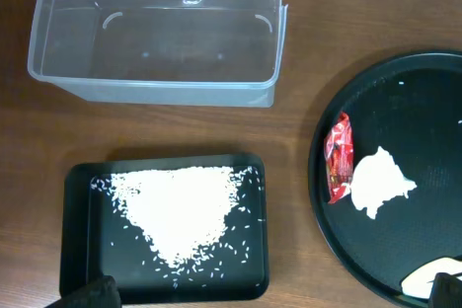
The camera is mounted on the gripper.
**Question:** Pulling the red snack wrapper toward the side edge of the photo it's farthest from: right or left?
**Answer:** left

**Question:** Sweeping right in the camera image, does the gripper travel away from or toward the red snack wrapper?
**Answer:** toward

